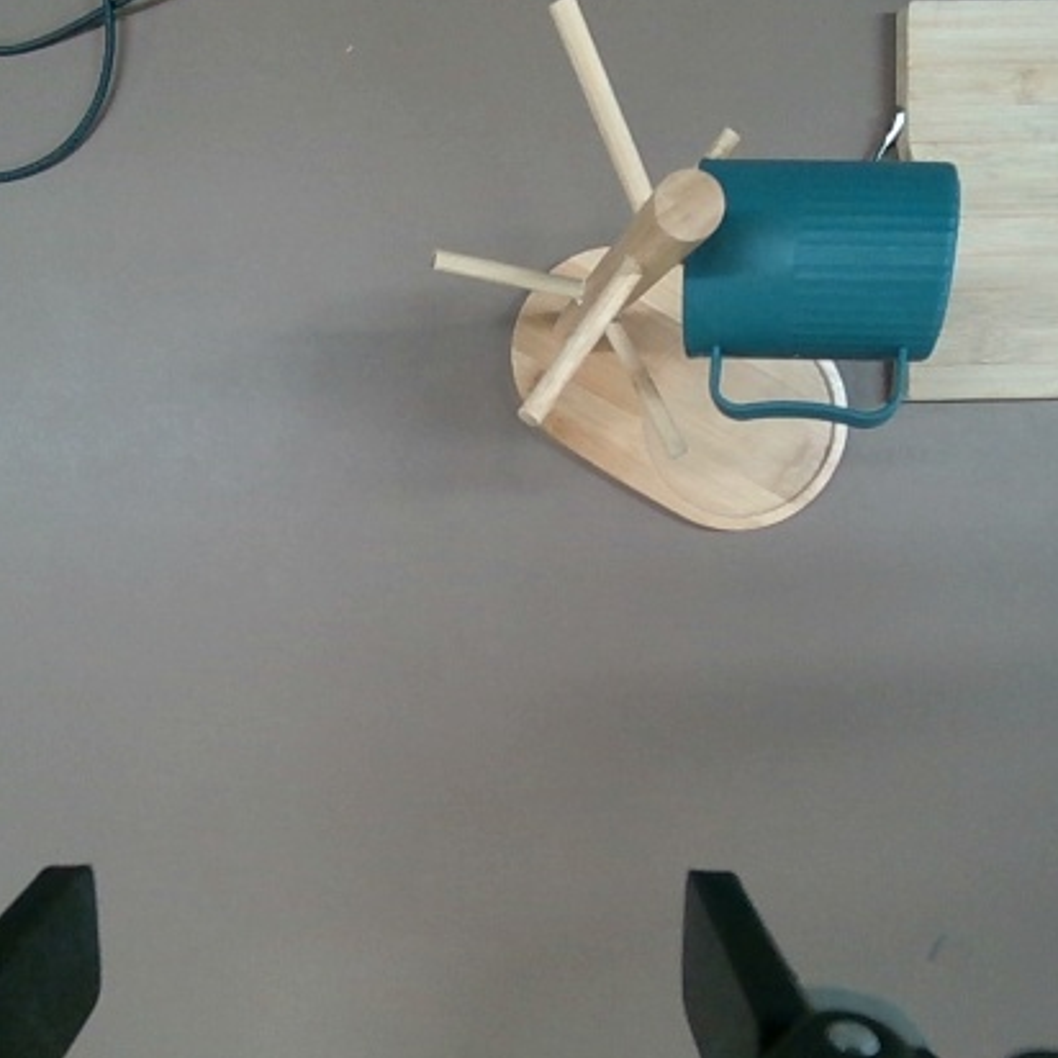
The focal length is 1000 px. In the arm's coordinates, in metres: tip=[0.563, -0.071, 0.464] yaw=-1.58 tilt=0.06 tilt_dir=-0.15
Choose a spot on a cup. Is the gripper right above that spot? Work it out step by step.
Cup: pixel (825, 255)
Where the gripper would land: (431, 630)
Offset right in the image ≈ 0.151 m
Offset up in the image ≈ 0.161 m
Image right, in the arm's axes = (cos(yaw), sin(yaw)) = (cos(-1.58), sin(-1.58)) = (-0.009, -1.000)
Image up, in the arm's axes = (-sin(yaw), cos(yaw)) = (1.000, -0.009)
Move = offset right × image right + offset up × image up = 0.151 × (-0.009, -1.000) + 0.161 × (1.000, -0.009) = (0.160, -0.152) m
Target = tip + move = (0.563, -0.071) + (0.160, -0.152) = (0.723, -0.223) m
Distance to move = √(0.160² + (-0.152)²) = 0.221 m
Lined up (within 0.02 m)? 0.221 ≥ 0.02, so no
